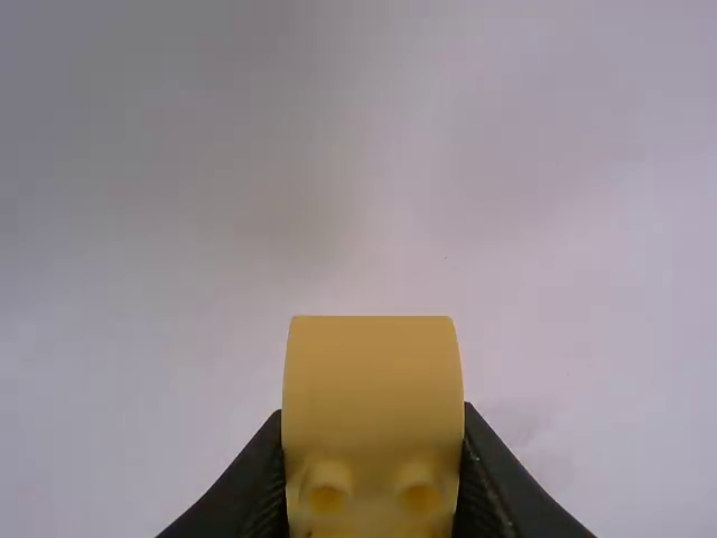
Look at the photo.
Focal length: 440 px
distance from camera to the surface at 134,197? Roughly is fine. Reply in plain English.

It's about 132 millimetres away.

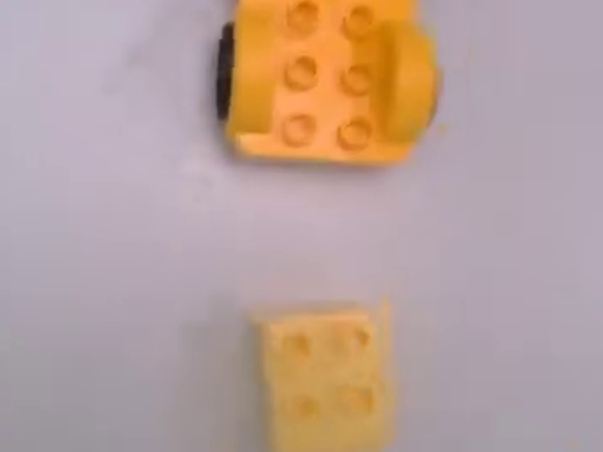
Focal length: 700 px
distance from camera to the pale yellow block located at 326,388? Roughly is fine. Reply in plain English.

It's about 189 millimetres away.

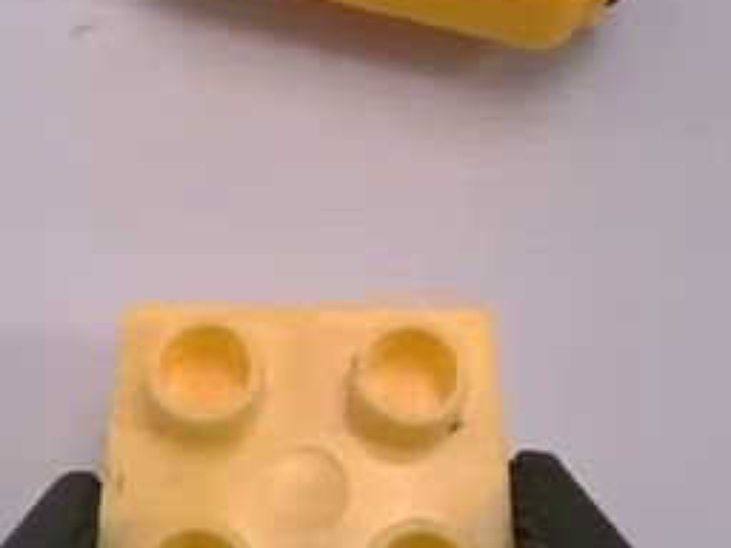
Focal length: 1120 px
distance from camera to the surface at 81,355? Roughly is fine. Reply in plain English.

It's about 115 millimetres away.

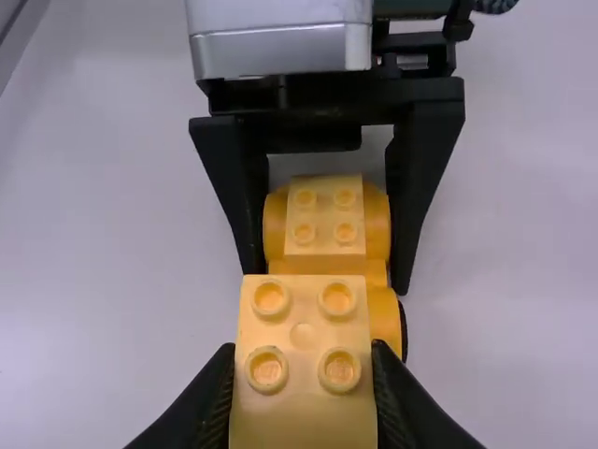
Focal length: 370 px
distance from camera to the block located at 303,365? Roughly is fine. Reply in plain English.

It's about 84 millimetres away.

